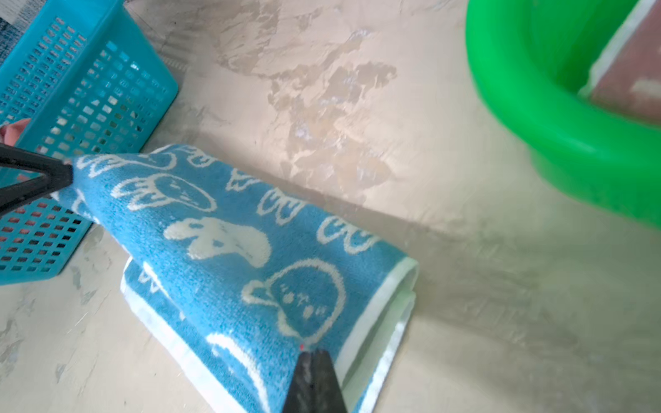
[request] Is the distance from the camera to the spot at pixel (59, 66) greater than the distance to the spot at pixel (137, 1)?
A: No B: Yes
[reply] A
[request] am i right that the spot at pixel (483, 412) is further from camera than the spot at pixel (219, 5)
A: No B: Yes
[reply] A
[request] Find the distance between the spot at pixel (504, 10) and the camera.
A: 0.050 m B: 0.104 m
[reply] B
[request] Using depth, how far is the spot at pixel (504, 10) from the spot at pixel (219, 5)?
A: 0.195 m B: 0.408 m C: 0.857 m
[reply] B
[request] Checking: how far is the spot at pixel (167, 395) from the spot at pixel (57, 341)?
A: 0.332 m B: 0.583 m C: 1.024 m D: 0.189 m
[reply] D
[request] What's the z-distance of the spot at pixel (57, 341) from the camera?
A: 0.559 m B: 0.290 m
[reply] B
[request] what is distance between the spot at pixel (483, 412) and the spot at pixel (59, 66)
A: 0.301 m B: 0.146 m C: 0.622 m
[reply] C
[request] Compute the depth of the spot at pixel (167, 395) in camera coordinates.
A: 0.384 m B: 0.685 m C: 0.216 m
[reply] C
